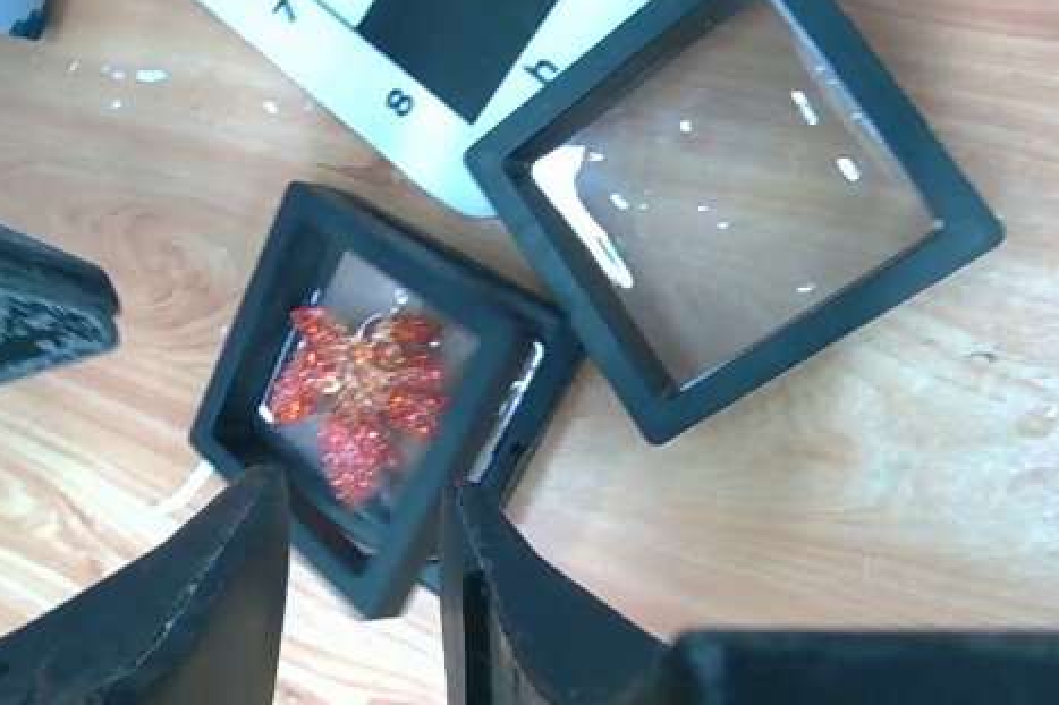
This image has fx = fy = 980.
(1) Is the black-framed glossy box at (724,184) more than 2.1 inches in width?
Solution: Yep.
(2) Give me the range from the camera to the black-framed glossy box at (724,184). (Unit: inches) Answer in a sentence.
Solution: From the viewpoint of this photo, the black-framed glossy box at (724,184) is 7.5 inches away.
